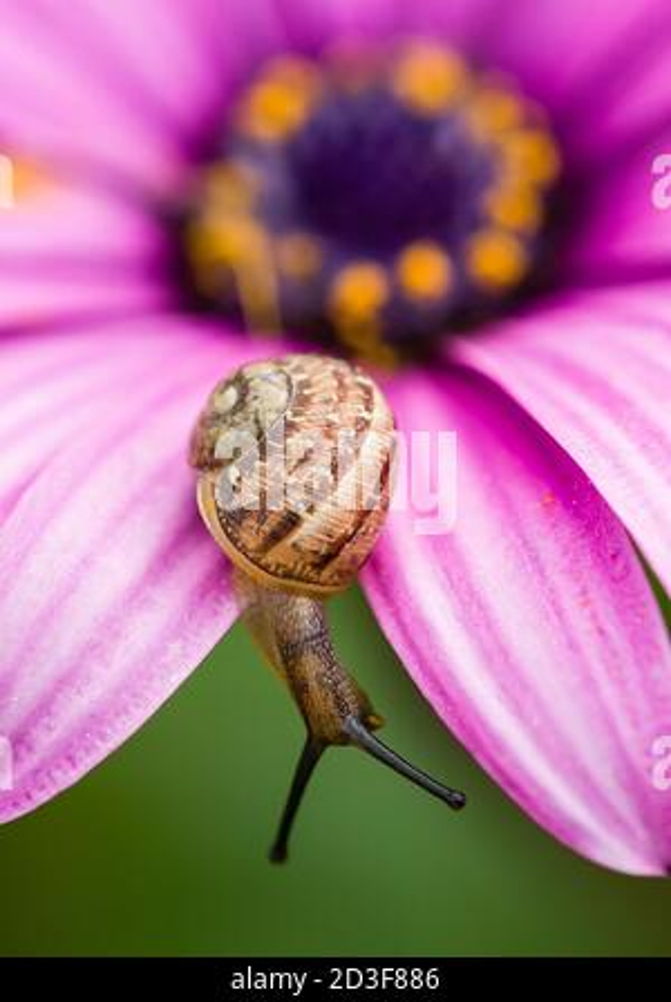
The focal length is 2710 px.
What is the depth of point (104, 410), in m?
0.11
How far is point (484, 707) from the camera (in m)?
0.09
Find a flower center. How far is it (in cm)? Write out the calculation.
Location: (374, 197)
Edge pixels: (186, 247), (553, 148)
Size in the image = sqrt((553 - 186)^2 + (247 - 148)^2) = 380 px
Actual size: about 1.7 cm
Distance from the camera = focal length * actual size / size in the image = 2710 * 1.7 / 380 = 12.1 cm
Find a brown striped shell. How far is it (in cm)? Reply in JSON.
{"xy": [296, 470], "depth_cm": 9.8}
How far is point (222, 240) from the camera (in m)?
0.12
